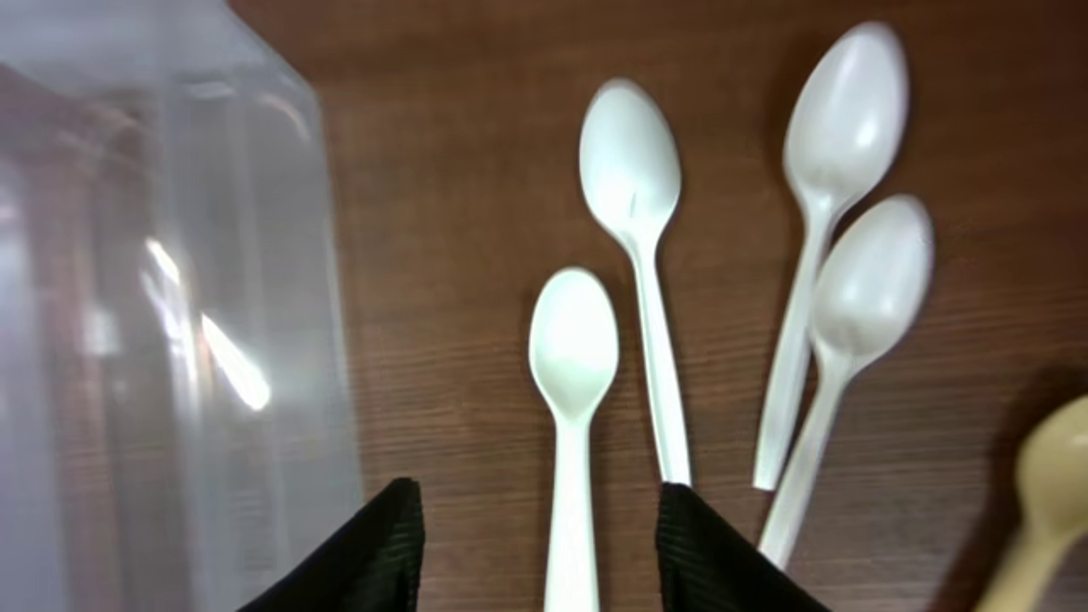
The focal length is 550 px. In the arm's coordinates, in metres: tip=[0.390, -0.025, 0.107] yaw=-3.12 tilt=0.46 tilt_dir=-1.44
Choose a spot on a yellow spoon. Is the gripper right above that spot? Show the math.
Yellow spoon: at (1051, 466)
Where the gripper would land: (556, 405)
Gap right in the image ≈ 0.172 m
Gap up in the image ≈ -0.019 m
Image right, in the arm's axes = (cos(yaw), sin(yaw)) = (cos(-3.12), sin(-3.12)) = (-1.000, -0.022)
Image up, in the arm's axes = (-sin(yaw), cos(yaw)) = (0.022, -1.000)
Move = gap right × image right + gap up × image up = 0.172 × (-1.000, -0.022) + (-0.019) × (0.022, -1.000) = (-0.172, 0.015) m
New position = tip + move = (0.390, -0.025) + (-0.172, 0.015) = (0.218, -0.010) m
Distance to move = √((-0.172)² + 0.015²) = 0.173 m
Lined up (within 0.02 m)? 0.173 ≥ 0.02, so no
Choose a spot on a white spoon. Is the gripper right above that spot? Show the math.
White spoon: at (844, 135)
Where the gripper would land: (556, 405)
Gap right in the image ≈ 0.102 m
Gap up in the image ≈ 0.098 m
Image right, in the arm's axes = (cos(yaw), sin(yaw)) = (cos(-3.12), sin(-3.12)) = (-1.000, -0.022)
Image up, in the arm's axes = (-sin(yaw), cos(yaw)) = (0.022, -1.000)
Move = gap right × image right + gap up × image up = 0.102 × (-1.000, -0.022) + 0.098 × (0.022, -1.000) = (-0.100, -0.100) m
New position = tip + move = (0.390, -0.025) + (-0.100, -0.100) = (0.290, -0.125) m
Distance to move = √((-0.100)² + (-0.100)²) = 0.141 m
Lined up (within 0.02 m)? 0.141 ≥ 0.02, so no
